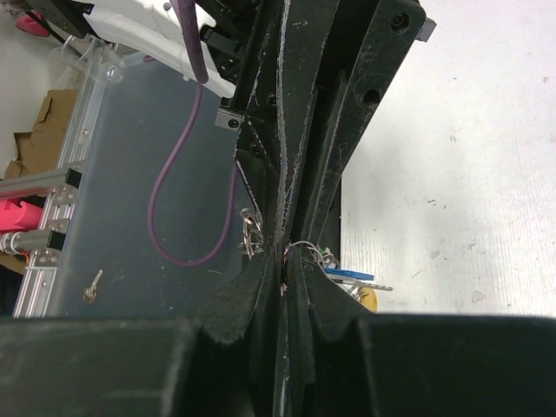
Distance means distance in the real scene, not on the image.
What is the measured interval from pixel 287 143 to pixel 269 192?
3.4 cm

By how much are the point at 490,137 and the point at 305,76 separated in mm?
362

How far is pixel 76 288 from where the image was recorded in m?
0.626

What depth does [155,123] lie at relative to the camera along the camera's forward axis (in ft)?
2.243

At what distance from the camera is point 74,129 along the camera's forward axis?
2.557 feet

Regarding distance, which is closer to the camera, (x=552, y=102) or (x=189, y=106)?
(x=552, y=102)

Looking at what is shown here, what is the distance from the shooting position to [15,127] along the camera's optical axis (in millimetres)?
2170

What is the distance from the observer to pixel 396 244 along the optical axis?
0.430 meters

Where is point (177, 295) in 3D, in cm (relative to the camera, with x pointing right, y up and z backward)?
(-14.0, -12.3, -53.5)

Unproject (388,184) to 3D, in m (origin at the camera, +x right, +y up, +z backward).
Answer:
(0.137, 0.029, -0.459)

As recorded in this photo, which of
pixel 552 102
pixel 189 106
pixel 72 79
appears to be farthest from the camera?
pixel 72 79

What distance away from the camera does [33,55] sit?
2.297 m

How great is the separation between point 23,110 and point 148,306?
87.52 inches

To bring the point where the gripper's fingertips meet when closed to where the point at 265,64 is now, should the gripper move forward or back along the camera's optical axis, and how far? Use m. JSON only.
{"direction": "forward", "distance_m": 0.026}

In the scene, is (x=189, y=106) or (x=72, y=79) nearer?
(x=189, y=106)

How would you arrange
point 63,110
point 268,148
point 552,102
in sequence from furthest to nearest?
1. point 63,110
2. point 552,102
3. point 268,148

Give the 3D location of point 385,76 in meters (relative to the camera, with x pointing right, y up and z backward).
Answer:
(0.046, 0.057, -0.159)

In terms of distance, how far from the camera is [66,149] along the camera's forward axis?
76.5 cm

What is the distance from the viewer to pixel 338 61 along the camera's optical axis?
0.525 ft

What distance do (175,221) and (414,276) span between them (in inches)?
14.12

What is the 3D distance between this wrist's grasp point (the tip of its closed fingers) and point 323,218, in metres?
0.024

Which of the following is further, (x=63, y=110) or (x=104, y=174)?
(x=63, y=110)

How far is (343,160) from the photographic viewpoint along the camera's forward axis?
15.9 centimetres

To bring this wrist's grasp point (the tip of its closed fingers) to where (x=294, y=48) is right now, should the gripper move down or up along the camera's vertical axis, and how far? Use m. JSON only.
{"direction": "up", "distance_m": 0.082}

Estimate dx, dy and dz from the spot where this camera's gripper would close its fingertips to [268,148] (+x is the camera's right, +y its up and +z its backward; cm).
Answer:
(-0.7, 4.8, -4.1)

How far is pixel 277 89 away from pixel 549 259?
35.1cm

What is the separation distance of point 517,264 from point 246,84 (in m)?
0.334
